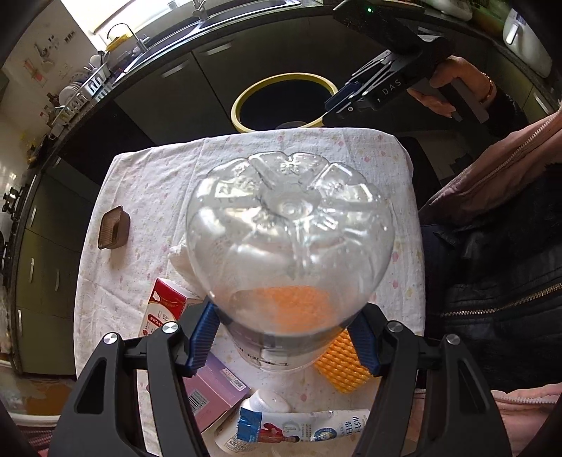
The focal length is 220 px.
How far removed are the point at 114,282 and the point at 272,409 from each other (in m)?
0.308

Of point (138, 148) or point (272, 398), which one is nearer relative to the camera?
point (272, 398)

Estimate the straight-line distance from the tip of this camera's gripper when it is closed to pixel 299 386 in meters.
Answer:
0.135

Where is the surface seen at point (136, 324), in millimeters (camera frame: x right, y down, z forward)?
(-207, 134, 242)

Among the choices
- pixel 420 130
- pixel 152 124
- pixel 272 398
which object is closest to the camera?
pixel 272 398

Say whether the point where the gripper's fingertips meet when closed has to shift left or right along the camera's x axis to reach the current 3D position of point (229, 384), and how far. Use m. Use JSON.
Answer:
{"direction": "left", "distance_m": 0.049}

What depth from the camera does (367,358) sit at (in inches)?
2.71

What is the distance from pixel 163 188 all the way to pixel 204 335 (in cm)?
30.5

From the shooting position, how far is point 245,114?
0.445 metres

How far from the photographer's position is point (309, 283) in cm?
7.1

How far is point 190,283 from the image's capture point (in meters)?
0.232

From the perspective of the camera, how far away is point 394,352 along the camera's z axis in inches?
2.37

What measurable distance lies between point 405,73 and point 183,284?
0.332m

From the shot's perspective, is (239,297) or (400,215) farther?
(400,215)

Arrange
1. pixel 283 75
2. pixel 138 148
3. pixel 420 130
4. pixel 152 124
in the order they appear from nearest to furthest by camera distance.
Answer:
pixel 283 75 → pixel 152 124 → pixel 138 148 → pixel 420 130

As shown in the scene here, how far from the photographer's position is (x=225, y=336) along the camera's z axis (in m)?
0.215

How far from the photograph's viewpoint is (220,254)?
7.6 centimetres

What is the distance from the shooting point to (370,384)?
0.165 meters

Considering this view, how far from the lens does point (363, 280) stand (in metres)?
0.070

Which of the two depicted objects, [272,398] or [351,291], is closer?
[351,291]

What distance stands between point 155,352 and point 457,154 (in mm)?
1495

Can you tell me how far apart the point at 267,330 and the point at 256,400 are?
0.474 ft

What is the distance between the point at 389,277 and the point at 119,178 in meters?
0.492

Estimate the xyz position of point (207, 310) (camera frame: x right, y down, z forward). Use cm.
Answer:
(-3.1, 3.4, 8.6)

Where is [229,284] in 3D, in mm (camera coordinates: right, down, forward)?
(-17, 19, 74)

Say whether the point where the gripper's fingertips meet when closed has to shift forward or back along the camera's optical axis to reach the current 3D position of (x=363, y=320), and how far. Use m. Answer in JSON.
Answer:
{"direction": "back", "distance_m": 0.049}

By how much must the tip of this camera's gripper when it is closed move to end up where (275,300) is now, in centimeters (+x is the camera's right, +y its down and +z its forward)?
(-0.1, -1.2, -6.0)
